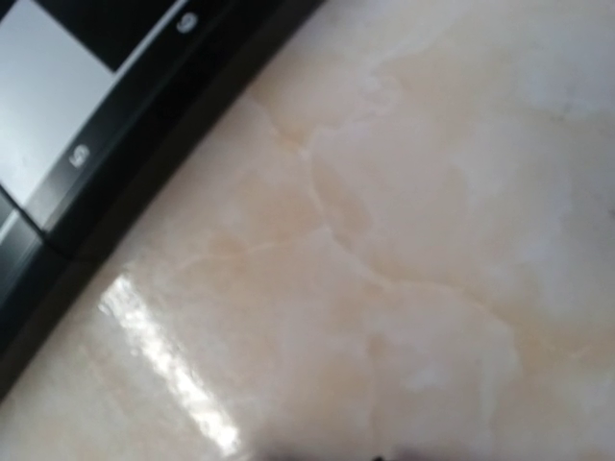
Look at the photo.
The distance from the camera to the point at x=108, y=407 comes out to 10.3 centimeters.
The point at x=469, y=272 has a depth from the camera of 9.3 centimeters.
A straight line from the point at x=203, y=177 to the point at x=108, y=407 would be 5.6 centimeters long.
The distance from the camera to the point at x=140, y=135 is 8.6 centimeters.
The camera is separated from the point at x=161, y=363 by 10.1 centimeters.
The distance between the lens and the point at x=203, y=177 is 10.0 centimeters.
